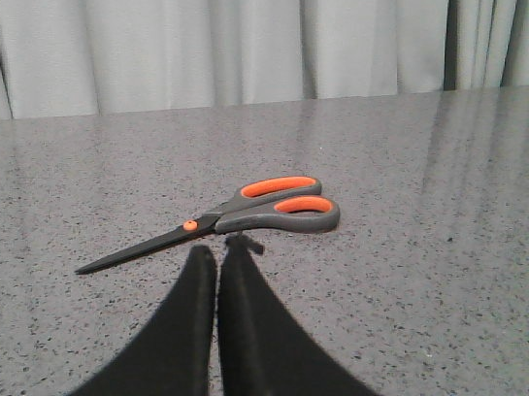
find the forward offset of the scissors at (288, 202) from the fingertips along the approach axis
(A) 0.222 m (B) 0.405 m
A
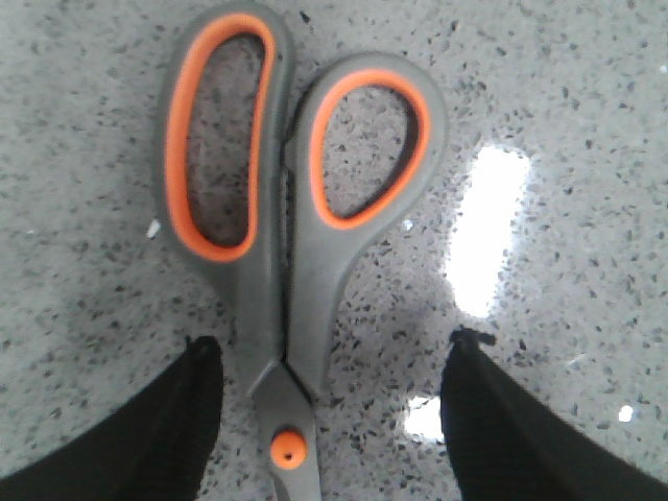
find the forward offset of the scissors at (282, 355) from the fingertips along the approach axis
0.026 m
